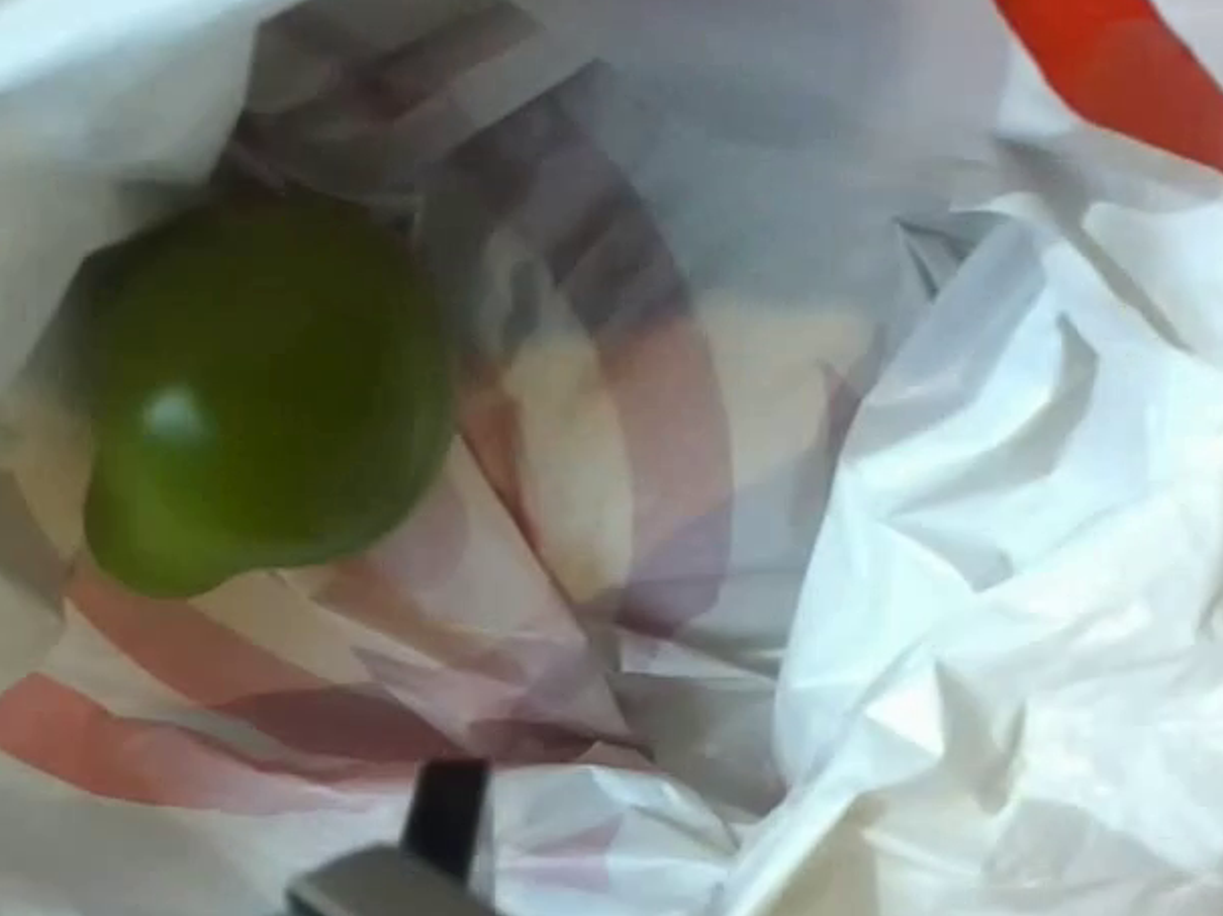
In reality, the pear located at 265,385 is 68 mm wide.
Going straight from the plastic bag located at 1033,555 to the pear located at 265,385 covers 139 mm.
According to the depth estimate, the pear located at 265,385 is 249 mm from the camera.
